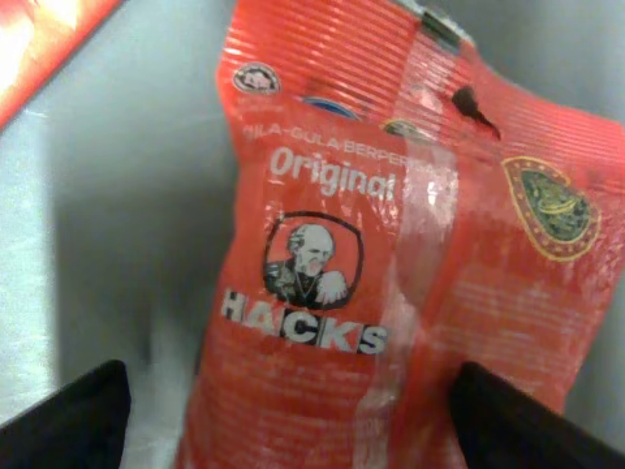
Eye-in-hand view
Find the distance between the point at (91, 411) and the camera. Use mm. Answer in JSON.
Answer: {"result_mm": 77}
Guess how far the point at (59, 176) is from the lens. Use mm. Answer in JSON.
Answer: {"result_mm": 90}
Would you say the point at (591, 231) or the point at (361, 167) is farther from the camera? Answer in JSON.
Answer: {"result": "point at (591, 231)"}
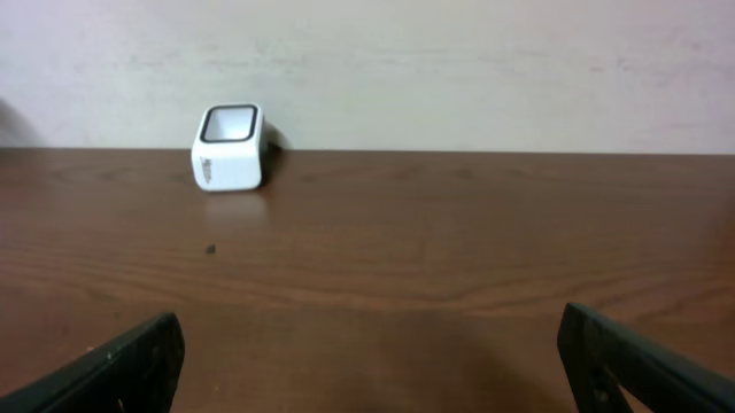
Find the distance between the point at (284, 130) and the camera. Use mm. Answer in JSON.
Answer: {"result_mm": 605}
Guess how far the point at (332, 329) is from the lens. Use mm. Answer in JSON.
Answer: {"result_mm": 300}
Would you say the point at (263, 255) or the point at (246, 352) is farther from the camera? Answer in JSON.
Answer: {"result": "point at (263, 255)"}
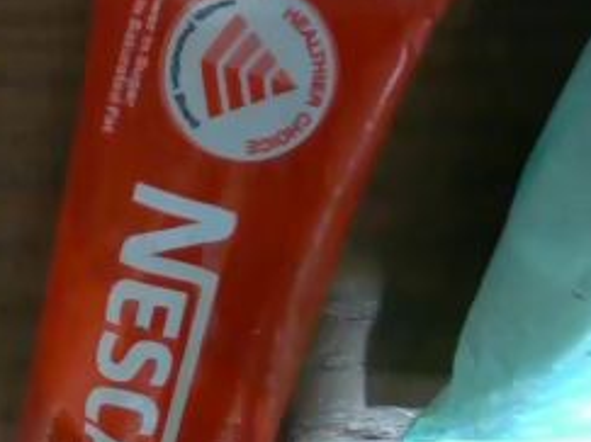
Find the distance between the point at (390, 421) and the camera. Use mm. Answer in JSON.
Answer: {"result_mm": 96}
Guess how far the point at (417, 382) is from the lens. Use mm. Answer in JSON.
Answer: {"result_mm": 95}
